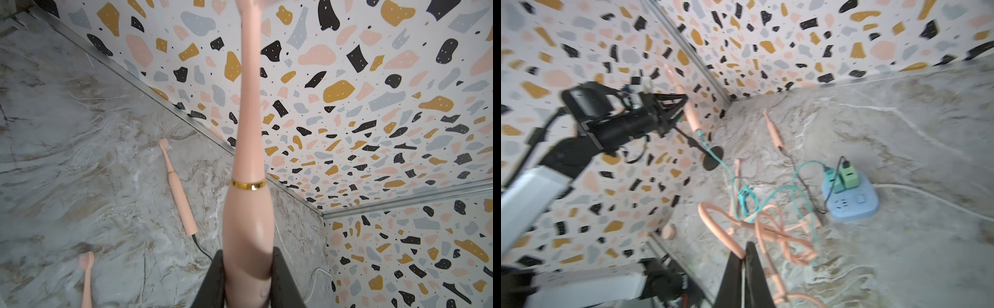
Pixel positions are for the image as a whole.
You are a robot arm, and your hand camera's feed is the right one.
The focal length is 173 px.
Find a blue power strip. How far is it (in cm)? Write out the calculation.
Position in the image: (850, 205)
Opposite edges: (834, 218), (873, 186)
Span in pixels = sqrt((873 - 834)^2 + (218 - 186)^2) = 50 px
True span: about 10.2 cm
Depth = focal length * true span / span in pixels = 173 * 10.2 / 50 = 35.3 cm
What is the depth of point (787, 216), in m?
0.463
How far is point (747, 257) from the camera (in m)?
0.081
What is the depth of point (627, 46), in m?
0.649
